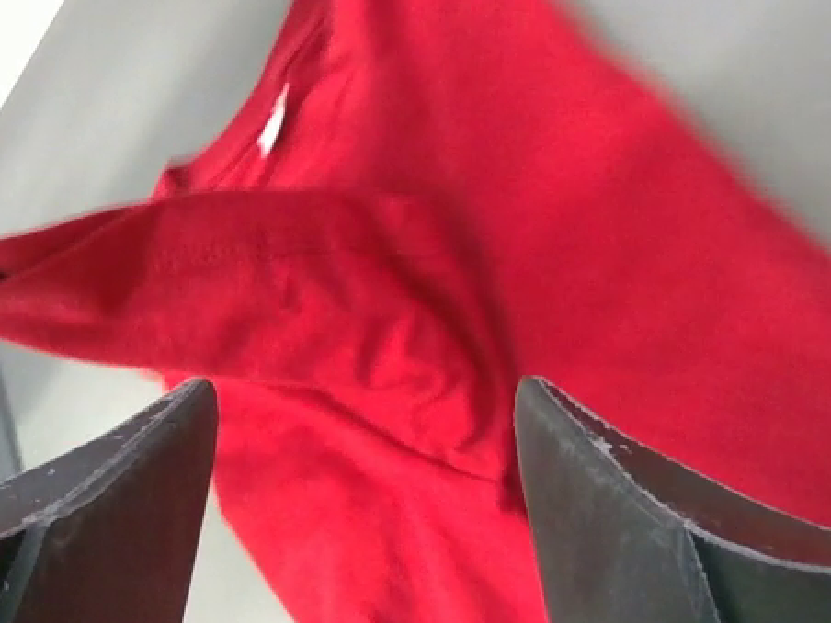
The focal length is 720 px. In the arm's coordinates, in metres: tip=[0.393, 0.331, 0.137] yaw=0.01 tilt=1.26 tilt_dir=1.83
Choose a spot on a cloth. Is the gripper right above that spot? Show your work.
Cloth: at (403, 462)
Going straight down, the gripper lands at: (564, 444)
Offset right in the image ≈ -0.061 m
Offset up in the image ≈ -0.003 m
Image right, in the arm's axes = (cos(yaw), sin(yaw)) = (cos(0.01), sin(0.01)) = (1.000, 0.010)
Image up, in the arm's axes = (-sin(yaw), cos(yaw)) = (-0.010, 1.000)
Move = offset right × image right + offset up × image up = -0.061 × (1.000, 0.010) + (-0.003) × (-0.010, 1.000) = (-0.061, -0.004) m
Goal = tip + move = (0.393, 0.331) + (-0.061, -0.004) = (0.332, 0.327) m
Distance to move = √((-0.061)² + (-0.004)²) = 0.061 m
Lined up (within 0.02 m)? 0.061 ≥ 0.02, so no
